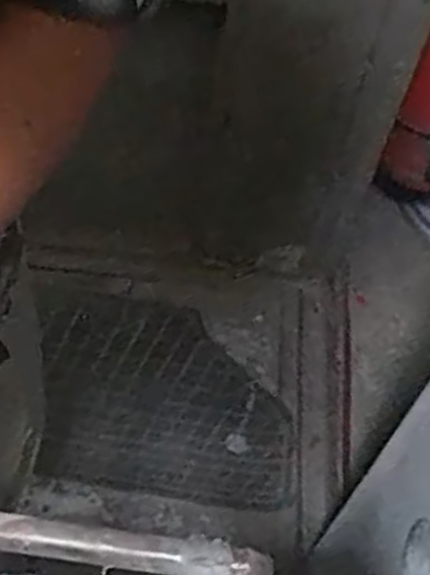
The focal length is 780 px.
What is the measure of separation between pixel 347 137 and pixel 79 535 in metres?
0.844

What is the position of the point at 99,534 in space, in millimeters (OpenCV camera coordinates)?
(-63, 133, 424)

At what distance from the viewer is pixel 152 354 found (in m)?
1.312

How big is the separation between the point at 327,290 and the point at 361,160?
29.3cm

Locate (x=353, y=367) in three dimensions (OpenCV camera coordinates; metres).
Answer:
(0.233, 0.135, 1.346)

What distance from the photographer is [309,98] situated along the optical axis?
109.3 cm

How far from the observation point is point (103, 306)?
132.8 cm

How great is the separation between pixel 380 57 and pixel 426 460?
54.2cm

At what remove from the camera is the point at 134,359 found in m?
1.307

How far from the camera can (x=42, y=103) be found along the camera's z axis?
29.2cm

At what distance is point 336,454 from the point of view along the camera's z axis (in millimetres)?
1237

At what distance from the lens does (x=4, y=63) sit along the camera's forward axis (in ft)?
0.932

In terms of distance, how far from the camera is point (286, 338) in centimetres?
133.3

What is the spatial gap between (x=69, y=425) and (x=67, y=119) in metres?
0.985

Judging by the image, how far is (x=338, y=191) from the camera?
48.10 inches

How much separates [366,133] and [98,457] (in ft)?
2.079

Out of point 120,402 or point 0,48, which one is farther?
point 120,402

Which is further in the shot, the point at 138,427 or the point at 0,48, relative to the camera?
the point at 138,427

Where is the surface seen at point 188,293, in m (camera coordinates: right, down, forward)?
(-0.047, 0.009, 1.365)

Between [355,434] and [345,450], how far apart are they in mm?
38
